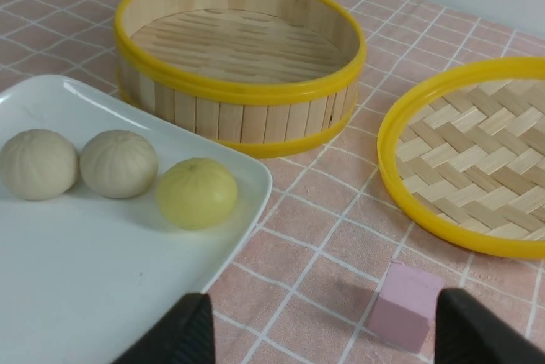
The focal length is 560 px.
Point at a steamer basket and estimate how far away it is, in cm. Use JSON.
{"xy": [243, 48], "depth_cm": 55.6}
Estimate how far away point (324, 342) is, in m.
0.34
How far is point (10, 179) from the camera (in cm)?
37.2
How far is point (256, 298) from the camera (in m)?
0.36
